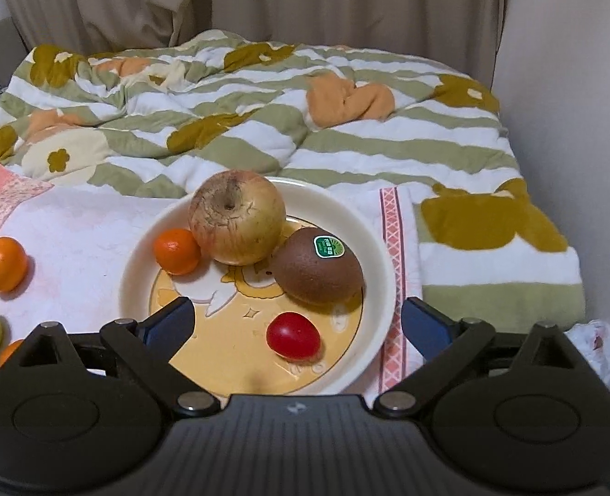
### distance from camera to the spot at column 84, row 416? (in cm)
4.7 centimeters

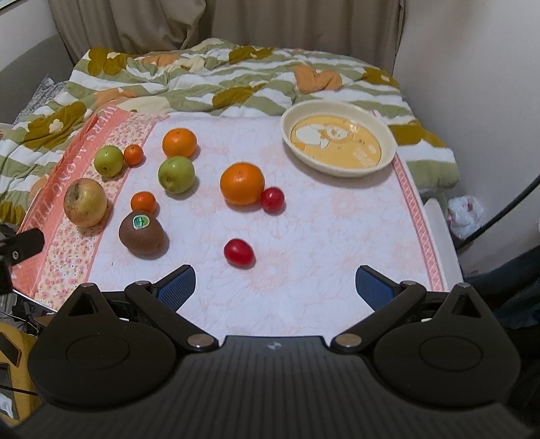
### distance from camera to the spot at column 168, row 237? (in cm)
31.2 centimeters

